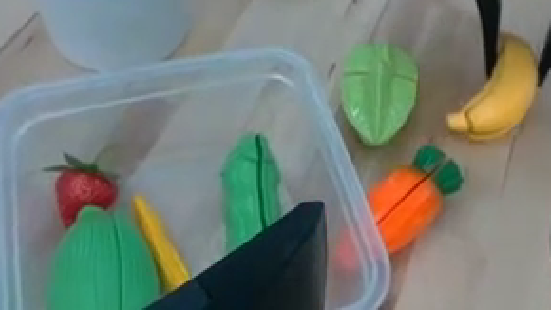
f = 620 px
Q1. The spot at column 481, row 293 vs the spot at column 371, row 35: is the first one nearer the camera?
A. No
B. Yes
A1. B. Yes

Q2. Work out how far the spot at column 462, row 151 is from the camera's viewpoint.
A. 15.6 centimeters
B. 40.5 centimeters
C. 25.1 centimeters
A2. B. 40.5 centimeters

Q3. Out of the spot at column 31, row 156 and the spot at column 63, row 58, which one is the farther away?
A. the spot at column 63, row 58
B. the spot at column 31, row 156
A3. A. the spot at column 63, row 58

Q4. From the camera, how far is the spot at column 417, row 8?
A. 48.1 centimeters
B. 23.5 centimeters
A4. A. 48.1 centimeters

Q5. Looking at this photo, what's the depth of the spot at column 105, row 185?
A. 57.1 centimeters
B. 35.8 centimeters
A5. B. 35.8 centimeters

